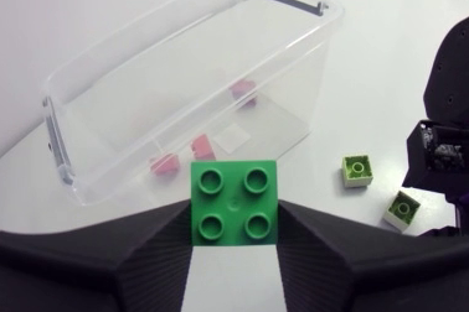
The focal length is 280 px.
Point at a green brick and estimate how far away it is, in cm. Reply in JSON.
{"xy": [236, 198], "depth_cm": 10.1}
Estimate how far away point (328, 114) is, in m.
0.380
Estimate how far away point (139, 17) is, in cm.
29.3
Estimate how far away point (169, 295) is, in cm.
6.8
